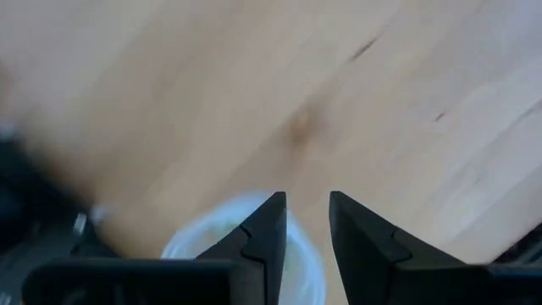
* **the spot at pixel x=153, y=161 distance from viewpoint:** 10 in
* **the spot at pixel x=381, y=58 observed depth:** 9 in
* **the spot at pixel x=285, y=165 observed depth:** 10 in
